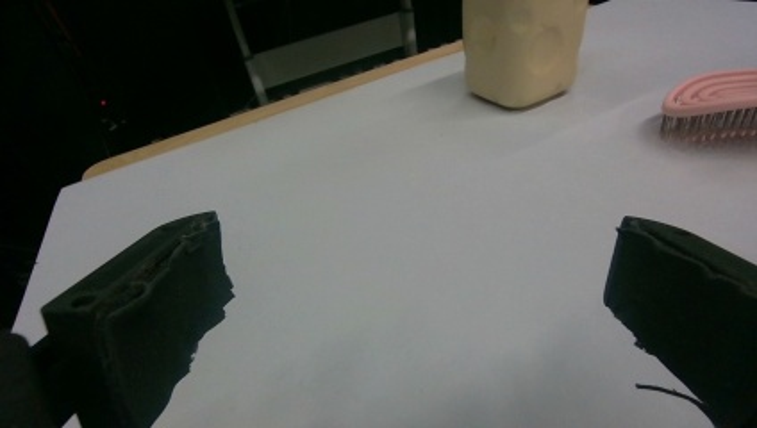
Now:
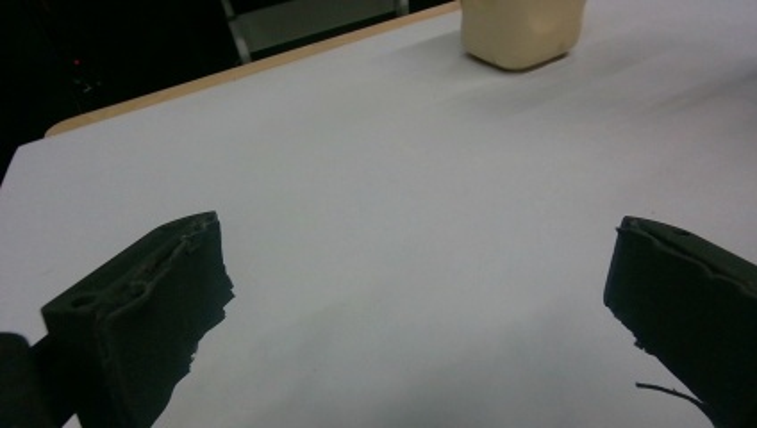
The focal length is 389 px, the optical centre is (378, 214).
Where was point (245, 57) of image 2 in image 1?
[262, 97]
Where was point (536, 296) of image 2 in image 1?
[540, 324]
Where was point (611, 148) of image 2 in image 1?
[609, 182]
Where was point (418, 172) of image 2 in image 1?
[428, 207]
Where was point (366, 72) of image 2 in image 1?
[378, 112]
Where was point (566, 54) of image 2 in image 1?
[565, 92]
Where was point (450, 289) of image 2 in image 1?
[460, 318]
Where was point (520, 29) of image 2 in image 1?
[520, 72]
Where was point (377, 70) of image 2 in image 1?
[388, 110]
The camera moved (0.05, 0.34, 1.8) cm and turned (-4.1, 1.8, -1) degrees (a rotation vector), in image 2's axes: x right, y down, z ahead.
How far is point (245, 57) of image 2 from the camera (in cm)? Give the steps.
Match in image 1: (262, 97)
Lens distortion: small
With the camera's turn undone = (262, 97) rotated by (4.1, -1.8, 1) degrees = (248, 62)
Shift in y = 62 − 57 = 5 px, too small to triangulate
Depth by eye ≈ 157.4 cm
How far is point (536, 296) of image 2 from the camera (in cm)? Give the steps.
Match in image 1: (540, 324)
Lens distortion: small
With the camera's turn undone = (540, 324) rotated by (4.1, -1.8, 1) degrees = (522, 296)
Shift in x = 522 − 536 = -14 px
Pixels from centre = 522 − 378 = 144 px
Depth = (focal length × move right − pixels from centre × move ahead) ÷ shift = (389 × 0.05 − 144 × 1.8) ÷ (-14) = (19.45 − 259.2) ÷ (-14) = -239.75 ÷ (-14) = 17.1 cm
